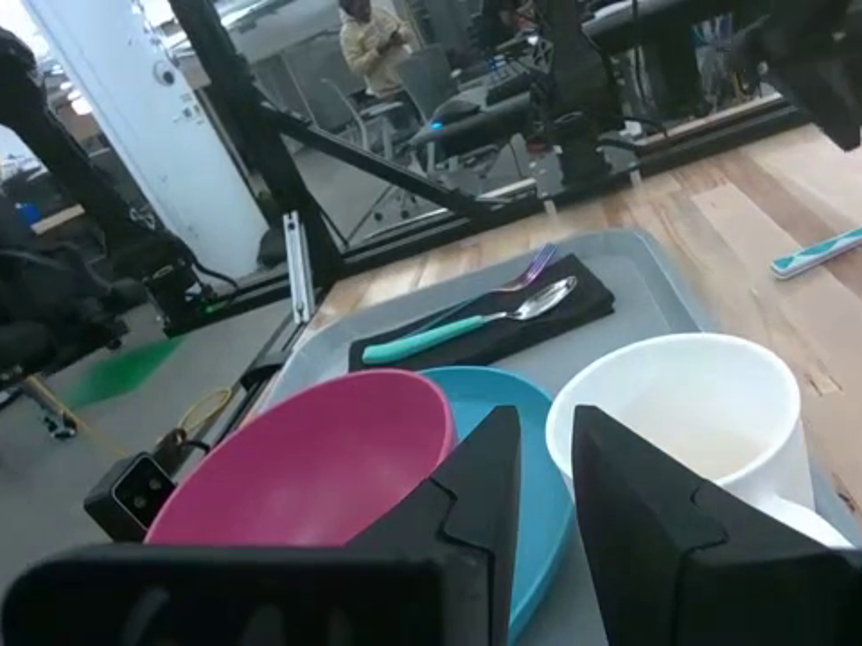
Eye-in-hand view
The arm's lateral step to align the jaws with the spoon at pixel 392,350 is 4 inches left.
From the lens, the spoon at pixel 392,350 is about 20 inches away.
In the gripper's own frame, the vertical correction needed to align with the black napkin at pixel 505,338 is 5 inches down.
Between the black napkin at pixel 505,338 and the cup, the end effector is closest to the cup.
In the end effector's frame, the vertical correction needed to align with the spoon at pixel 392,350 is 6 inches down.
